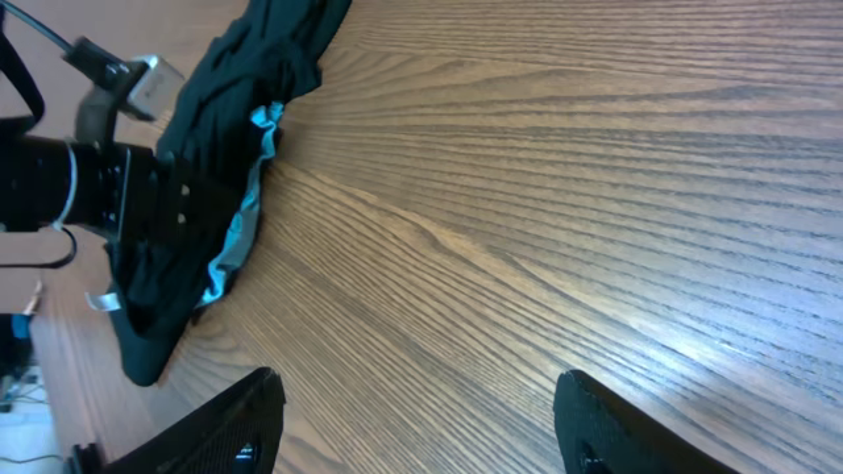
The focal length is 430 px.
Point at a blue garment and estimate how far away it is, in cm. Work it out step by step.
Position in the image: (229, 261)
Edges: (217, 299), (274, 103)
Apparent size = √((274 - 217)² + (299 - 103)²) = 204 px
Physical size ≈ 20.2 cm
Distance from the camera = focal length · physical size / apparent size = 430 · 20.2 / 204 = 42.6 cm
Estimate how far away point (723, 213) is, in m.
0.193
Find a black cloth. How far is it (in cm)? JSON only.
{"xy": [256, 71], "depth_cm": 40.7}
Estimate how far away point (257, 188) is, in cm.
41.4
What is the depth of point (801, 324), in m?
0.167
